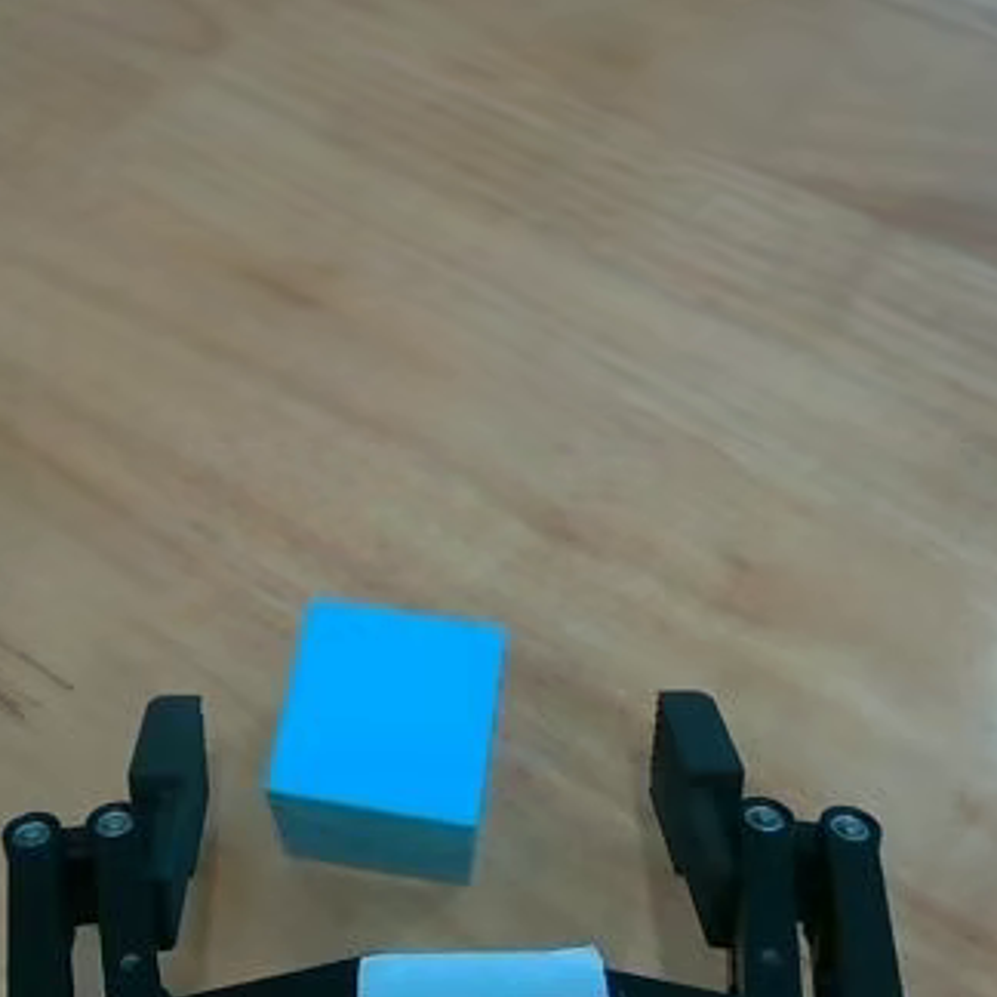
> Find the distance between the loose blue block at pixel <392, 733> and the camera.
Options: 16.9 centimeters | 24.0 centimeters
16.9 centimeters
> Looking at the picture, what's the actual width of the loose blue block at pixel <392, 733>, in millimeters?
30 millimeters
